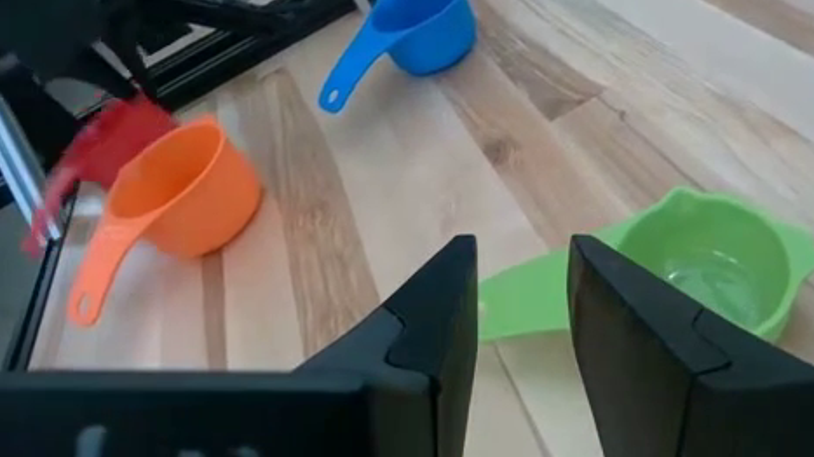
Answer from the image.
How should I move, left or right, to get my gripper in line with the blue handle near column 372, row 40?
=> Left.
What direction, left or right, puts the gripper in line with the light blue cup near column 419, row 28?
=> Left.
Up-down offset from the TCP line to the light blue cup near column 419, row 28, per the wrist camera, in centimeters?
=> Up 0.8 cm.
How far should you strafe to line up with the green cup near column 710, row 245, in centimeters?
=> Right 8.6 cm.
What side-to-side motion aligns the claw with the orange cup near column 182, row 220, in centimeters?
=> Left 18.5 cm.
How far does the hand need to go straight ahead to be even with the blue handle near column 372, row 40, in centimeters?
=> Approximately 30.9 cm.
